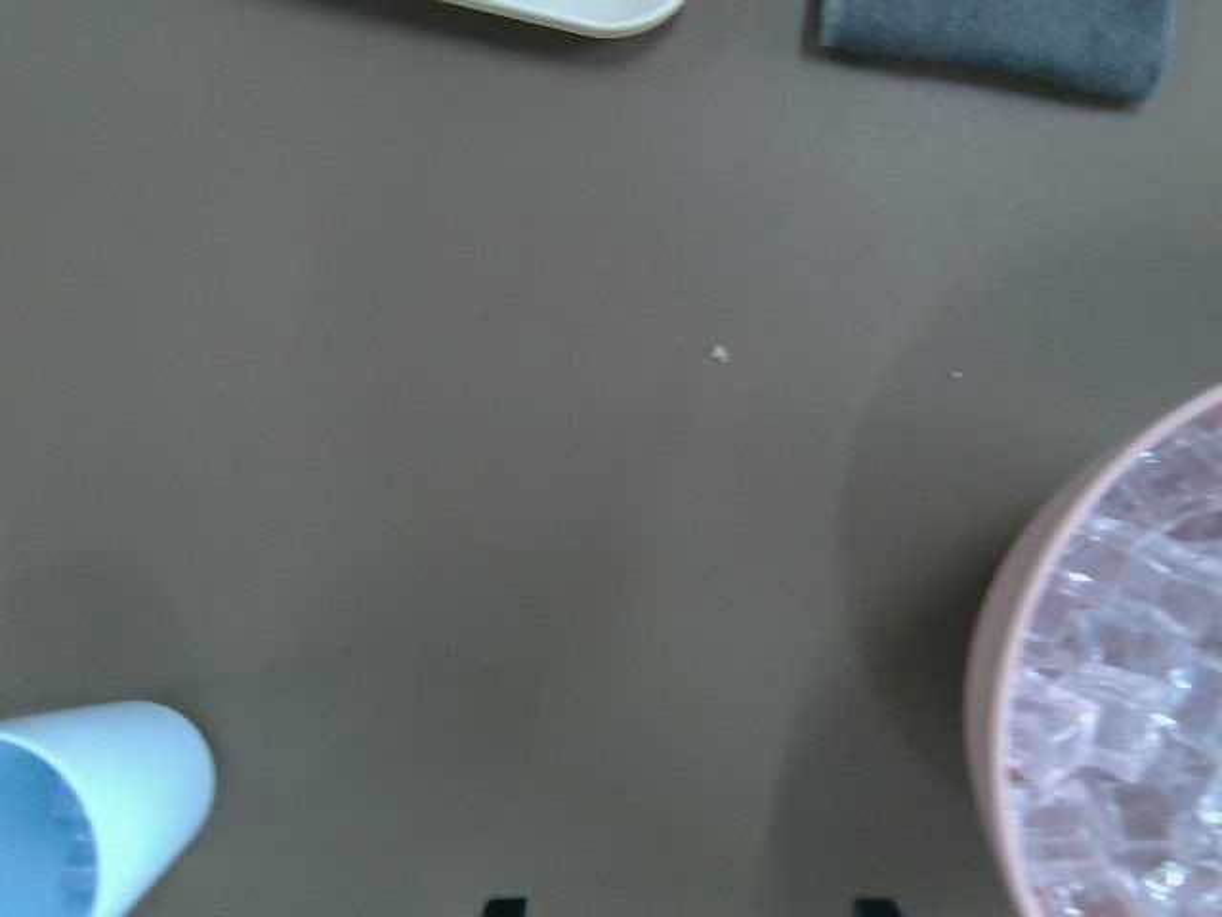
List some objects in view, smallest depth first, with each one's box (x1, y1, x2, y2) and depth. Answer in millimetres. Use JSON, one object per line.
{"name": "pink bowl", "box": [964, 386, 1222, 917], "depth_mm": 222}
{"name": "light blue cup", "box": [0, 701, 216, 917], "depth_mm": 236}
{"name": "clear ice cube", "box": [1119, 537, 1222, 638], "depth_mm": 242}
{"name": "clear ice cube", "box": [1008, 678, 1098, 785], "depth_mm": 244}
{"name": "clear ice cube", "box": [1064, 665, 1170, 781], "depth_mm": 246}
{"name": "clear ice cube", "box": [1140, 730, 1218, 812], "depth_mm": 247}
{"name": "clear ice cube", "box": [1073, 604, 1186, 680], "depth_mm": 248}
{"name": "clear ice cube", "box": [1020, 781, 1106, 885], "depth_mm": 249}
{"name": "clear ice cube", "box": [1050, 535, 1128, 604], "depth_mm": 249}
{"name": "clear ice cube", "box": [1096, 783, 1176, 856], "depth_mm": 251}
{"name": "clear ice cube", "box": [1022, 590, 1090, 676], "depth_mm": 257}
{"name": "clear ice cube", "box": [1119, 437, 1218, 523], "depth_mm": 257}
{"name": "clear ice cube", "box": [1088, 481, 1142, 527], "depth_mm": 260}

